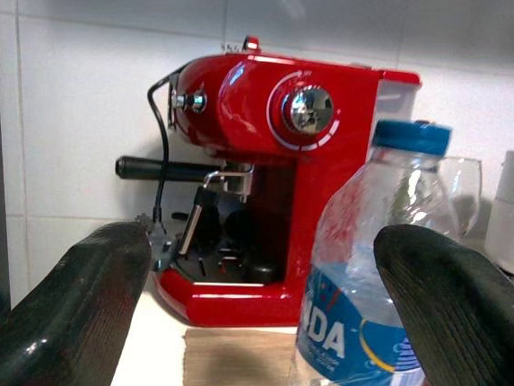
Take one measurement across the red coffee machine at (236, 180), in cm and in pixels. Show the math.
True span ~ 28.0 cm
Endpoints: (169, 304), (303, 60)
Apparent span = sqrt((303 - 169)**2 + (304 - 60)**2) = 278 px
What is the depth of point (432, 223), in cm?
14.9
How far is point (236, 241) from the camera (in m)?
0.508
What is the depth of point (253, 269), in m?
0.403
